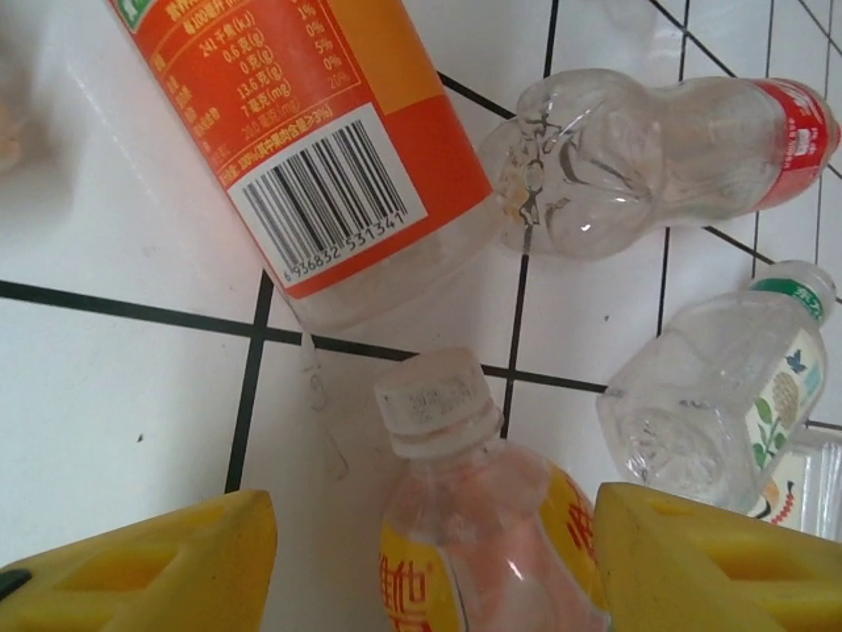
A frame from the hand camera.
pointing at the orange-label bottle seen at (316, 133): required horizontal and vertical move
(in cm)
2 cm left, then 6 cm up.
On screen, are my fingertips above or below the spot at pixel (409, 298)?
Below.
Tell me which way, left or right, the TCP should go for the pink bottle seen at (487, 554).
Right.
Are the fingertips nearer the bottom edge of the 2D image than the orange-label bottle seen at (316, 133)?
Yes.
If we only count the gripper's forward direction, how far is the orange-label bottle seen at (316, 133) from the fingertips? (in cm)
3 cm.
